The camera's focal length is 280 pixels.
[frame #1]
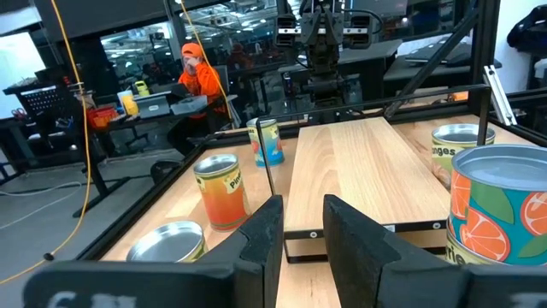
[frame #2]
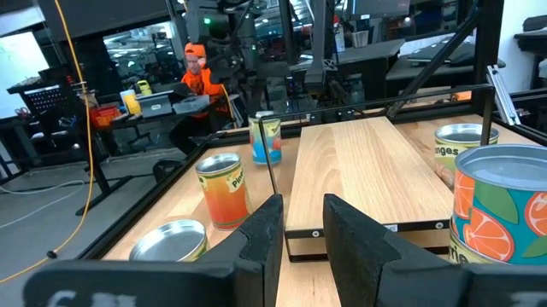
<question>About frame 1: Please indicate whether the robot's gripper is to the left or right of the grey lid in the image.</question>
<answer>Left</answer>
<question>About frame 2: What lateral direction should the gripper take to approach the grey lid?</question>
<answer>Right</answer>
